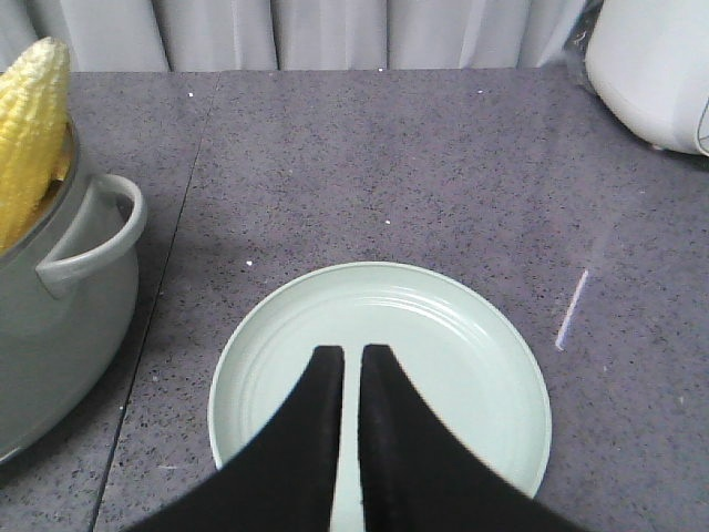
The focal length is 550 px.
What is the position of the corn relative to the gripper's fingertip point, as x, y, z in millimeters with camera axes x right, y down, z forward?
(-145, -105, 134)
